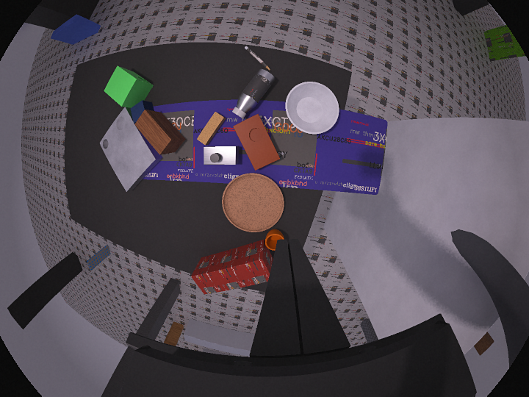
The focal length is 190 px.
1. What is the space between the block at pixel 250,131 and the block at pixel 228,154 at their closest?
1.3 centimeters
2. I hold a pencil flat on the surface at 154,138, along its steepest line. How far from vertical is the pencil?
90 deg
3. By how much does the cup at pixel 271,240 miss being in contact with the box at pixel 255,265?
0.8 centimeters
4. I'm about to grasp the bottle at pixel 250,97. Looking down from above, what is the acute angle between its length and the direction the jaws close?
54 deg
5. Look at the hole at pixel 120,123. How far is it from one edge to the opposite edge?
3.8 centimeters
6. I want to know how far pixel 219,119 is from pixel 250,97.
8.9 centimeters
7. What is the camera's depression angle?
72 deg
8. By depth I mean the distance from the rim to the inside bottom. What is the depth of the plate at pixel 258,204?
1.1 centimeters
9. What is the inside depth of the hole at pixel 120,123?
0.8 centimeters
